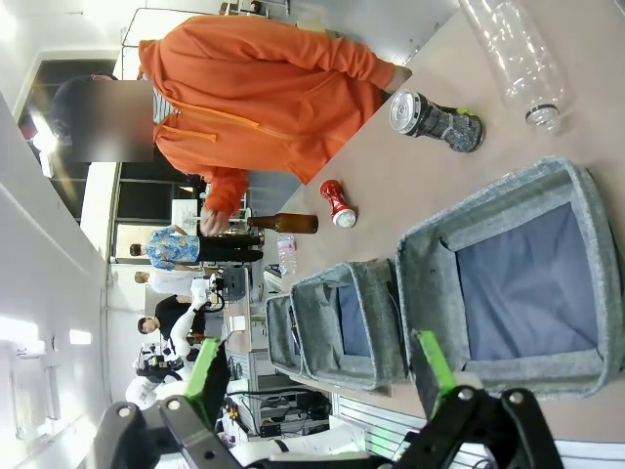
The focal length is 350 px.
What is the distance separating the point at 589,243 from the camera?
0.941 feet

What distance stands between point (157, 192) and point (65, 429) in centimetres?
431.6

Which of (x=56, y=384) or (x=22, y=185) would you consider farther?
(x=56, y=384)

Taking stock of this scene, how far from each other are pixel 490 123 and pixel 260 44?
0.555 metres

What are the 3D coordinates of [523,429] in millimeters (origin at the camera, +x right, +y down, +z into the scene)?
(58, 52, 75)

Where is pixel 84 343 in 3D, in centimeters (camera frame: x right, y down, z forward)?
(-293.5, 130.1, 373.7)

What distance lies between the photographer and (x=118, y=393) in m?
4.678

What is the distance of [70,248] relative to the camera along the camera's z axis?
3527mm

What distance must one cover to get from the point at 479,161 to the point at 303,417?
254.0cm

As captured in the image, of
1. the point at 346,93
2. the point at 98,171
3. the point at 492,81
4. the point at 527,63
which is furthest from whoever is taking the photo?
the point at 98,171

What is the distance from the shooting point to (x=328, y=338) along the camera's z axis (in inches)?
31.89

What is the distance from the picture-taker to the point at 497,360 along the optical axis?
396mm

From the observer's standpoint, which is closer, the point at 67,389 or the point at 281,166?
the point at 281,166

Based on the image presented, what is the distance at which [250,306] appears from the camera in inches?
93.13

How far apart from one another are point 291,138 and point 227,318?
6.829 ft

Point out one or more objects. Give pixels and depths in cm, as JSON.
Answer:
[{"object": "red can", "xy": [339, 204], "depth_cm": 77.8}, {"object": "black-blue can", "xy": [435, 119], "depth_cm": 40.6}]

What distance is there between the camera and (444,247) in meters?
0.492

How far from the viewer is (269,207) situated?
450.9cm
